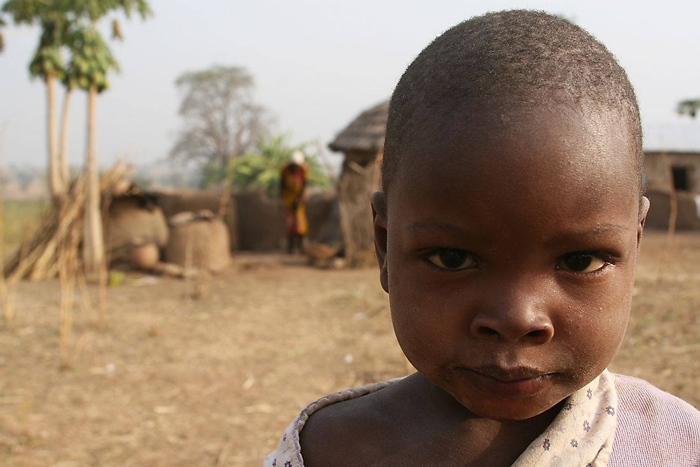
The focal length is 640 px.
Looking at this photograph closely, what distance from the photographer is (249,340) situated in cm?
546

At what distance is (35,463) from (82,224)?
257 inches

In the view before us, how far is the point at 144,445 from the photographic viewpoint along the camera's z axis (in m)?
3.39

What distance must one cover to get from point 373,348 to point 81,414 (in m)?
2.13

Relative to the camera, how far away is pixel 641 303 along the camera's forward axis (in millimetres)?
6008

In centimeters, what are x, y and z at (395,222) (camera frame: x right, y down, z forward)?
(7, -2, 105)

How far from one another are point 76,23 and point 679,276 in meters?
8.54

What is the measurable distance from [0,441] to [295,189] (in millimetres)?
7800

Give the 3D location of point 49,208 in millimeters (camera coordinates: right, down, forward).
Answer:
(-4296, -359, 9086)

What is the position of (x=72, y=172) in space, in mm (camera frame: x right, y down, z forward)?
(-4344, -950, 9945)

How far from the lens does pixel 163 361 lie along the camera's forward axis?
492 centimetres

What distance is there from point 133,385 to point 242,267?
538cm

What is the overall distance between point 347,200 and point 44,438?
6.64 meters

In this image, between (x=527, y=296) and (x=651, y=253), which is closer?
(x=527, y=296)

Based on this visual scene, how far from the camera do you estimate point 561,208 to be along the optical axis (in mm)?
911

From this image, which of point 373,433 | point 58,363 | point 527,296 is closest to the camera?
point 527,296

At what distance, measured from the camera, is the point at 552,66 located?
962mm

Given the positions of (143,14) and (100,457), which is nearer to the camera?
(100,457)

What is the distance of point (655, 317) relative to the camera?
5.45 m

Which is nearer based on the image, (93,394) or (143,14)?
(93,394)

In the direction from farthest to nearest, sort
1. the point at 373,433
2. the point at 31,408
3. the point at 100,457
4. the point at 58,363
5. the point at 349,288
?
the point at 349,288
the point at 58,363
the point at 31,408
the point at 100,457
the point at 373,433

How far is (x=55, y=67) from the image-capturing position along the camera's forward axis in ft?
28.6

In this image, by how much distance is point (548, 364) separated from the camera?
957 mm
